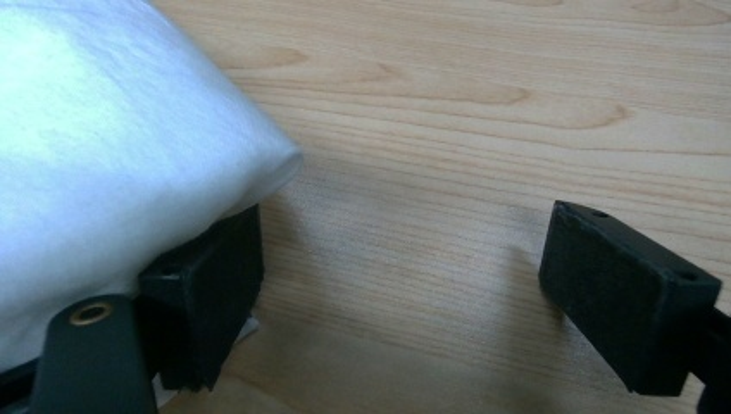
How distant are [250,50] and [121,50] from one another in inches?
3.28

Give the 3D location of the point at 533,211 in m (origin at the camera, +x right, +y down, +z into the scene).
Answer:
(0.051, 0.001, 0.112)

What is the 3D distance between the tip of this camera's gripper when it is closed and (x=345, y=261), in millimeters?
18

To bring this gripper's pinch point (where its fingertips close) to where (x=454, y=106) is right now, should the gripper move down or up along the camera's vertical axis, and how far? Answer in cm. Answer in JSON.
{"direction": "up", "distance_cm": 4.2}

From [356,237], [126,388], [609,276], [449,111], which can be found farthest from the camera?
[449,111]

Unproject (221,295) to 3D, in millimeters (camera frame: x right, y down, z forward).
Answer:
(-27, 17, 70)

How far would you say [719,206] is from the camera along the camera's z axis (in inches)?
4.41

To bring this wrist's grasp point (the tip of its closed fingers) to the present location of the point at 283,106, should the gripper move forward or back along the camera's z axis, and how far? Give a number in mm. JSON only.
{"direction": "forward", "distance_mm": 20}

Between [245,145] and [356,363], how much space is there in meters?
0.058

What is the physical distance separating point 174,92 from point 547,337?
0.335 feet

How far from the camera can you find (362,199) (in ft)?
0.376

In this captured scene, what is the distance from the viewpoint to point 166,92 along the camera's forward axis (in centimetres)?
7.0

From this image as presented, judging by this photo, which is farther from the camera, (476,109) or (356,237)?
(476,109)

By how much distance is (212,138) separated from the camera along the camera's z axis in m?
0.072

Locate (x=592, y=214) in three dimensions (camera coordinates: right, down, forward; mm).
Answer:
(49, 2, 80)

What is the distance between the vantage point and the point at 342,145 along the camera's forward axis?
12.4cm

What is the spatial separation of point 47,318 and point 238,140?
42 mm

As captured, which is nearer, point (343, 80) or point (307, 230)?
point (307, 230)

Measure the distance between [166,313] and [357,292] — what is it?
51 millimetres

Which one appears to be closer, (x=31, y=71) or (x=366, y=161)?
(x=31, y=71)

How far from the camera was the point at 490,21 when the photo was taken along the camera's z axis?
15.3 cm

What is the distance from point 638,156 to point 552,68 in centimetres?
4.5

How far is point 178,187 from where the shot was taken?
0.067m

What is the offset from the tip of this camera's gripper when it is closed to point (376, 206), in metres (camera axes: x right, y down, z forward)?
(-0.005, -0.007, 0.001)

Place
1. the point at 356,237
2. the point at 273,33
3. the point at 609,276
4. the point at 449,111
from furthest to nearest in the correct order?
the point at 273,33 → the point at 449,111 → the point at 356,237 → the point at 609,276

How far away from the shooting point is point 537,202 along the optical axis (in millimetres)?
113

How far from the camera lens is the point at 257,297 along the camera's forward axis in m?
0.100
